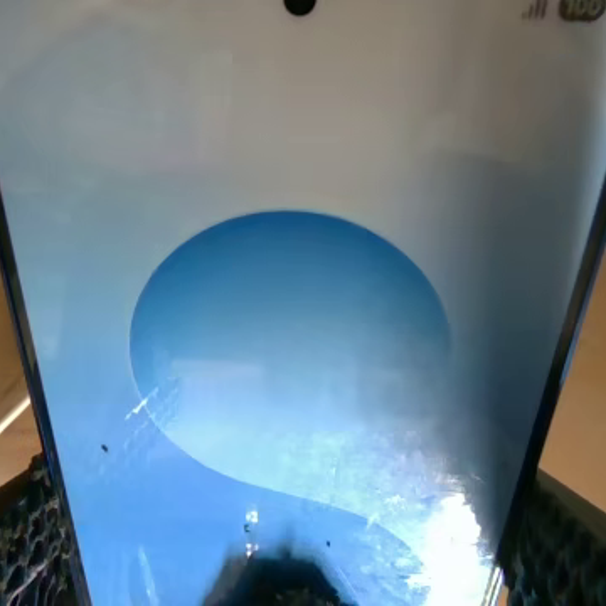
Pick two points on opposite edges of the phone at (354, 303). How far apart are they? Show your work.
Physical size ≈ 7.9 cm
Opposite edges: (10, 303), (584, 303)
Size in pixels = 584 − 10 = 574 px
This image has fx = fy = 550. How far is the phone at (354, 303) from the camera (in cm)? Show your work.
Distance = focal length × physical size / size in pixels = 550 × 7.9 / 574 = 7.6 cm
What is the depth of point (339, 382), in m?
0.080
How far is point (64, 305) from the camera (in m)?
0.076
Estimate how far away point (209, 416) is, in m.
0.083
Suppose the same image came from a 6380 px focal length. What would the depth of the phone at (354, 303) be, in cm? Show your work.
Distance = focal length × physical size / size in pixels = 6380 × 7.9 / 574 = 87.8 cm
